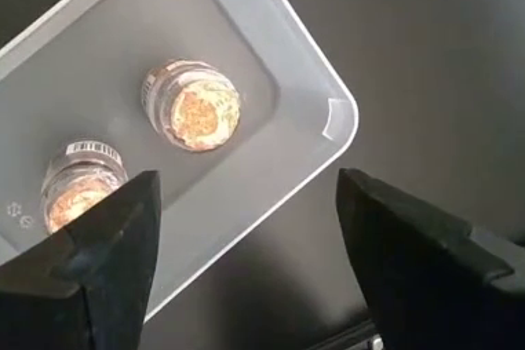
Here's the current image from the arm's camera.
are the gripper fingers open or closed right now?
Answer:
They're open, with a wide gap between them.
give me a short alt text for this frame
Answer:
Gripper over two jars in a tray
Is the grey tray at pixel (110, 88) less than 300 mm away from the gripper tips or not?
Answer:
yes
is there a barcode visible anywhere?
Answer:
Yes, there is
